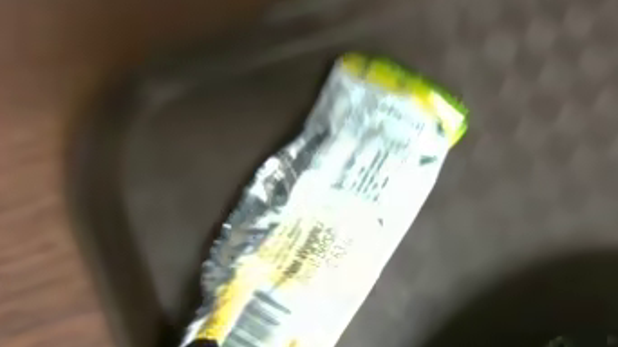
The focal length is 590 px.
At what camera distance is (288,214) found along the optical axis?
18.9cm

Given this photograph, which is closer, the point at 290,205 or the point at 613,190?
the point at 290,205

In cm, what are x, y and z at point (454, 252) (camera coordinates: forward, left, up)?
(21.1, -5.4, -2.9)

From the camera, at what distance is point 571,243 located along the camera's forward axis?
0.214 m

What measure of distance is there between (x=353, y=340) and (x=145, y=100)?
0.357 feet

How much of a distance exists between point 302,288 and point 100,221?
74mm

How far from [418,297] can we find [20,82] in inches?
6.10

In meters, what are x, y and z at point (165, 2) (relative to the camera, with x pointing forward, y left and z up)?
(0.211, 0.049, 0.060)

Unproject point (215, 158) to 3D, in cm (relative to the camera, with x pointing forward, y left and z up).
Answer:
(20.6, 3.1, 0.5)

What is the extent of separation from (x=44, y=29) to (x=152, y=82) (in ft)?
0.136

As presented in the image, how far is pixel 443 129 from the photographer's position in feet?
0.654

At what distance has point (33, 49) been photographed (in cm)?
20.8

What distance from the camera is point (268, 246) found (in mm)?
187

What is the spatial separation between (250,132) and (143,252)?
53 mm

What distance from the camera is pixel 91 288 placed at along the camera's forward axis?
0.206 metres

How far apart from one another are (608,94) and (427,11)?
0.079 metres

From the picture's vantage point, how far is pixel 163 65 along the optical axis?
0.205 meters

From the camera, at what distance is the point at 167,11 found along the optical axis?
0.692 ft

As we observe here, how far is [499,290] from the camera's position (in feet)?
0.694
